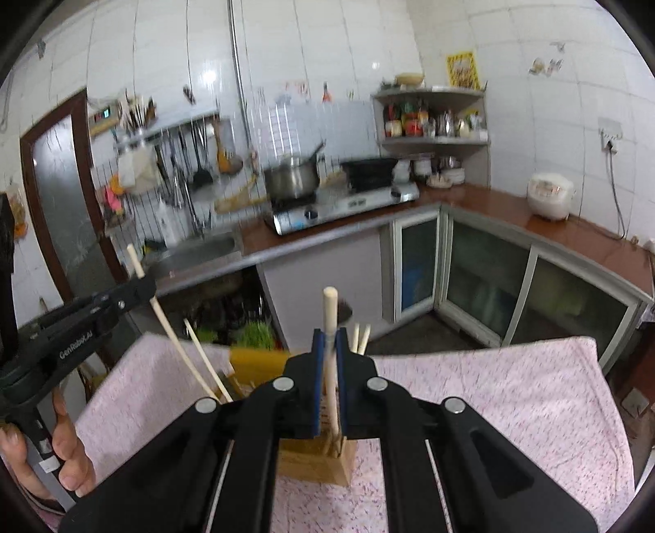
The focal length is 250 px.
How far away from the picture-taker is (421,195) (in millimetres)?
1292

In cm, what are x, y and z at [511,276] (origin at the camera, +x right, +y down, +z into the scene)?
(80.3, 3.3, 89.5)

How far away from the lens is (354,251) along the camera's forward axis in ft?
3.688

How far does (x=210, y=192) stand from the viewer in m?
1.182

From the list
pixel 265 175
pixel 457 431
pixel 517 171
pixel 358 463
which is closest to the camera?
pixel 457 431

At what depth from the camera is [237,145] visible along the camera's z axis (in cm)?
116.7

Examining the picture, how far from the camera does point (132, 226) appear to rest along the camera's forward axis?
3.574ft

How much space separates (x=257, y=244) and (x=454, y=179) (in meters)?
1.319

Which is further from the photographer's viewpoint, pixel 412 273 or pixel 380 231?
pixel 412 273

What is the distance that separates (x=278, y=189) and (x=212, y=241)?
0.398m

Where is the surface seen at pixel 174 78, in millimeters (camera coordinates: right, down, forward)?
(-821, -1018, 860)

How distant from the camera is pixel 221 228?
1.252 meters

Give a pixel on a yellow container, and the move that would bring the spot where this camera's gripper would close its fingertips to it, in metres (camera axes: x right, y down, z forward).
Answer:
(256, 363), offset (-0.074, 0.059, 0.106)

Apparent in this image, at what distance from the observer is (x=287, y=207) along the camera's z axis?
102.6 cm

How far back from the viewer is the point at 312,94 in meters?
1.218

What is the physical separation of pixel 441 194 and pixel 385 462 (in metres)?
1.461

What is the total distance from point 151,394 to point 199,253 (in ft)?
2.457

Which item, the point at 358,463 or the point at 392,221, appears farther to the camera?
the point at 392,221

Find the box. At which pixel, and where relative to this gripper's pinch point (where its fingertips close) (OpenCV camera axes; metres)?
(324, 468), offset (-0.005, 0.154, 0.057)
